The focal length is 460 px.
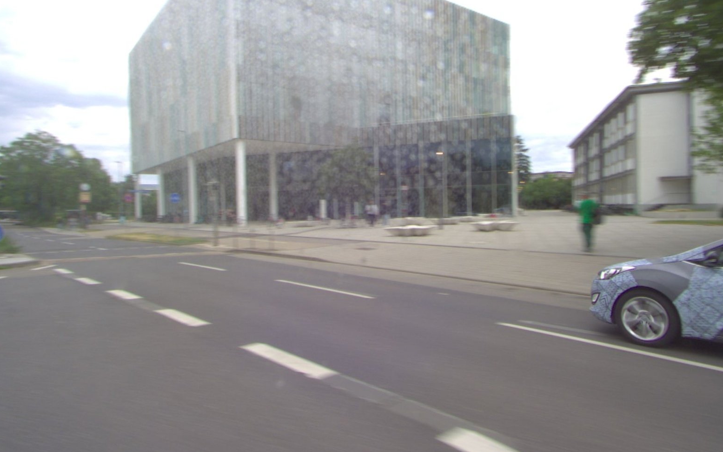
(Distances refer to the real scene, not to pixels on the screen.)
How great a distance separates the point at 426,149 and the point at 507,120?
859cm

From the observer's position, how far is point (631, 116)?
44.4 meters

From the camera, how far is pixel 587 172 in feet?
226

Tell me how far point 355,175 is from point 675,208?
2857 cm

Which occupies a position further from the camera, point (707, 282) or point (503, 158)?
point (503, 158)

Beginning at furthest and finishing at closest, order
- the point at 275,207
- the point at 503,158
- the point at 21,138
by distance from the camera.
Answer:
the point at 21,138
the point at 275,207
the point at 503,158

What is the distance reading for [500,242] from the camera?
59.7ft

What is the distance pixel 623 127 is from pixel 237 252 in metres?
42.9

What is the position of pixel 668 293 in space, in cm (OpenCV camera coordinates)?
(335, 71, 512)

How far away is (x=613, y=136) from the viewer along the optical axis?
51.5 metres

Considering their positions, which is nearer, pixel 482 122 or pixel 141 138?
pixel 482 122

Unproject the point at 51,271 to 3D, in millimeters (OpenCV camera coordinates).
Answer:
(-8937, 1269, 12929)

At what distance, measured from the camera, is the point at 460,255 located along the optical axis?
48.9 ft

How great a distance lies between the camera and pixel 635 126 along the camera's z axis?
42.2 m

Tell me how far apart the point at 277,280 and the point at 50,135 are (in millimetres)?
85511

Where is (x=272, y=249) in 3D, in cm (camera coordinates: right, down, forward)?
(-374, 92, 1898)

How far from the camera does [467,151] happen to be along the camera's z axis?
48.2 m

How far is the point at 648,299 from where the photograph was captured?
17.9ft

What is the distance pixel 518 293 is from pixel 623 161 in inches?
1773

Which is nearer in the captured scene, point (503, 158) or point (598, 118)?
point (503, 158)

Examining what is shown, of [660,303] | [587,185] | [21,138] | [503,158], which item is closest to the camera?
[660,303]

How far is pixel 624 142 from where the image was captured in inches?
1819

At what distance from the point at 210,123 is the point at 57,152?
155 feet
